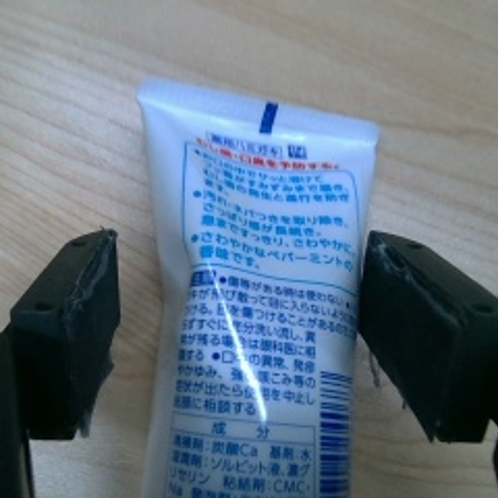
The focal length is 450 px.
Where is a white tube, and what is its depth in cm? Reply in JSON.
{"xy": [258, 301], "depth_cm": 8.3}
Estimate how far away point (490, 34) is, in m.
0.133
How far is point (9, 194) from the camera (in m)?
0.117
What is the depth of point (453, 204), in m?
0.121
